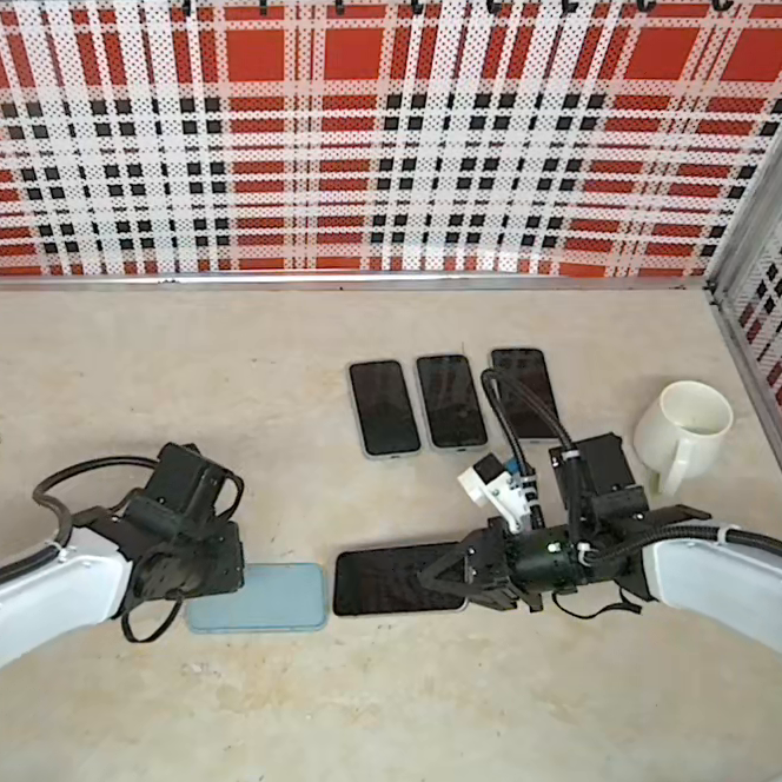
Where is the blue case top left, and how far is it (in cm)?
(388, 426), 107.1 cm
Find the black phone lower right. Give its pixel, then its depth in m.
(455, 418), 1.067 m
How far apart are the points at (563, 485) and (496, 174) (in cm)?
53.1
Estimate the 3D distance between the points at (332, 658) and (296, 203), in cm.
61.5
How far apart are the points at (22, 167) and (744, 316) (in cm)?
102.7
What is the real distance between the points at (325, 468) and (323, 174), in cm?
40.0
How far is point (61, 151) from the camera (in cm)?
111.3
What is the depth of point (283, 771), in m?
0.823
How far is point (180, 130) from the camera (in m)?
1.094
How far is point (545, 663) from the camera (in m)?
0.897
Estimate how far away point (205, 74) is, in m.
1.028
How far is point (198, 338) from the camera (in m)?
1.180
